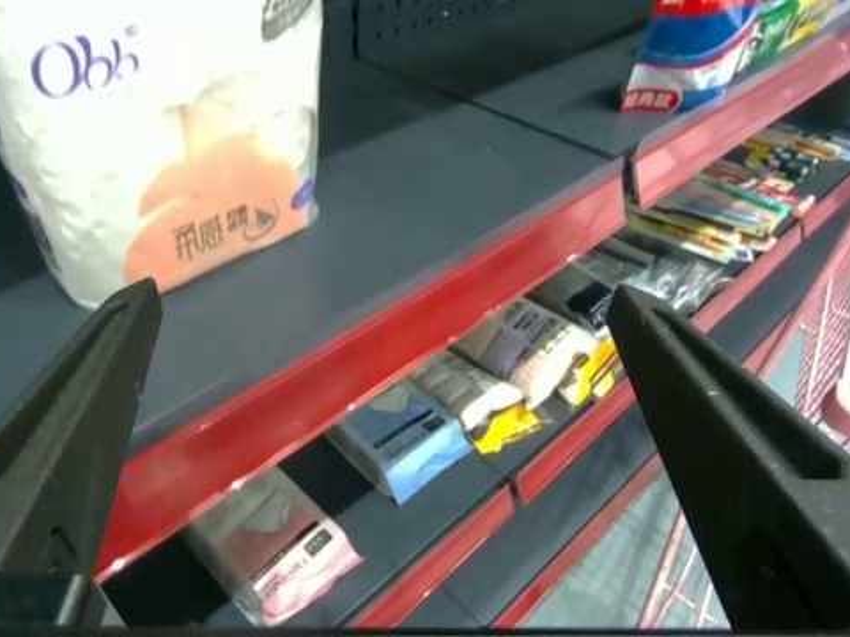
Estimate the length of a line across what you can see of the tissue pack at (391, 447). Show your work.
Actual size ≈ 12.8 cm
Endpoints: (360, 472), (440, 408)
Size in pixels = √((440 - 360)² + (472 - 408)²) = 102 px
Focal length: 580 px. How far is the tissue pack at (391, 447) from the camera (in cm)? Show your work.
Distance from the camera = focal length · actual size / size in pixels = 580 · 12.8 / 102 = 72.8 cm
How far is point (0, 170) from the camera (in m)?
0.43
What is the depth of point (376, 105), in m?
0.51
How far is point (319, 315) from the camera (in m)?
0.30
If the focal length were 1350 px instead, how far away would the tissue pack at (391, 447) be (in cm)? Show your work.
Distance from the camera = focal length · actual size / size in pixels = 1350 · 12.8 / 102 = 169.4 cm
